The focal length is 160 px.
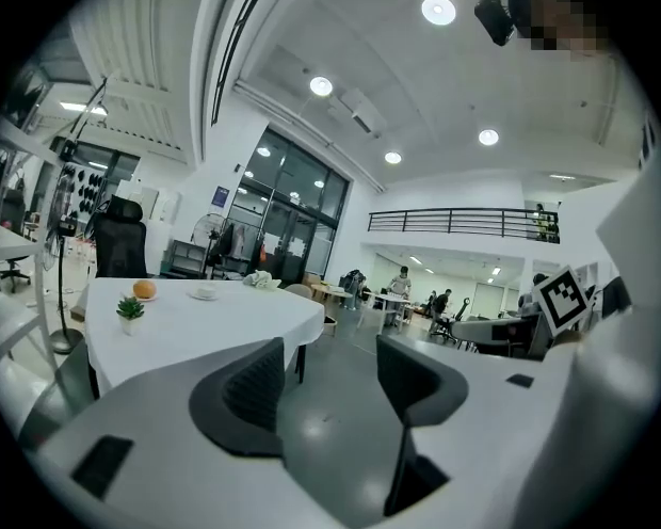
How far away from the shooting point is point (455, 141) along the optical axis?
122.51 inches

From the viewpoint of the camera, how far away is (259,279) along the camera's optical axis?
104.3 cm

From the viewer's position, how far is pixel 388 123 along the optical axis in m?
3.509

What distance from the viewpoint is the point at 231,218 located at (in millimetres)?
3435

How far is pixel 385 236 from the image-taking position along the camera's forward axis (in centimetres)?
534.2

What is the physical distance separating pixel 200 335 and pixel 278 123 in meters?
5.162

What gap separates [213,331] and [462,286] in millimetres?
7788

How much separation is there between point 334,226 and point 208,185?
3910 millimetres

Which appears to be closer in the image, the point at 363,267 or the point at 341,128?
the point at 341,128

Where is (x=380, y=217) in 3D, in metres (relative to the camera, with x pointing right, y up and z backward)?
(1.859, 1.777, -5.741)

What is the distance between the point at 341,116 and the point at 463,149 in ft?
11.889

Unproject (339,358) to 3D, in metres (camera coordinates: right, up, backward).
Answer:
(0.105, -1.096, -1.713)

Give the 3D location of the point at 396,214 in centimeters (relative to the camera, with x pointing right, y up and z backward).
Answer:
(228.4, 172.3, -523.1)

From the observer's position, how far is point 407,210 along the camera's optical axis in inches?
190.91

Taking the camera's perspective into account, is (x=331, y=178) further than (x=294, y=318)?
Yes

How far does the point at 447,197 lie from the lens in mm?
3985

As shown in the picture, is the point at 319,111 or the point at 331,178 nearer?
the point at 319,111

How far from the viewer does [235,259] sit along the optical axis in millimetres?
3618

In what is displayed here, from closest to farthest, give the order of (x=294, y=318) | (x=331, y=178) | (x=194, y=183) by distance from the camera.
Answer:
(x=294, y=318), (x=194, y=183), (x=331, y=178)

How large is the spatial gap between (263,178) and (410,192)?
472.4 cm

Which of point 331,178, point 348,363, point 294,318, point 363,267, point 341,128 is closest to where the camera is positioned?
point 294,318

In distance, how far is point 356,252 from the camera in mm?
5878

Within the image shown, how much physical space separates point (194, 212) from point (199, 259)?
101.2 centimetres
